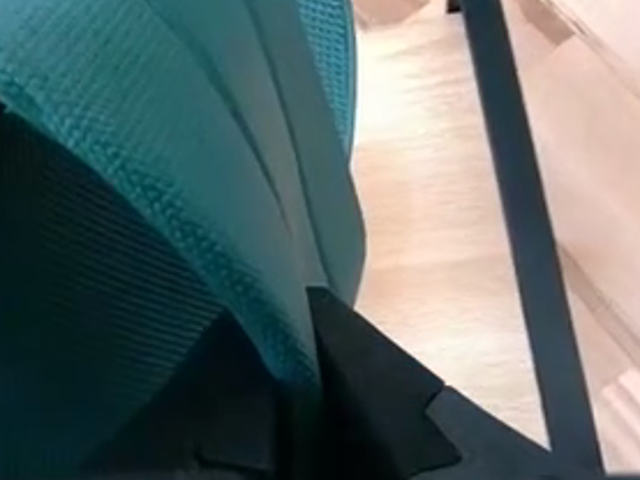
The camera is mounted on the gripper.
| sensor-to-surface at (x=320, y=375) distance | 3.3 in |
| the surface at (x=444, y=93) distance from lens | 9.9 in |
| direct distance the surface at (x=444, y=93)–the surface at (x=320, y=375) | 7.2 in |
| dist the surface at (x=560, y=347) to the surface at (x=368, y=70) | 4.4 in |
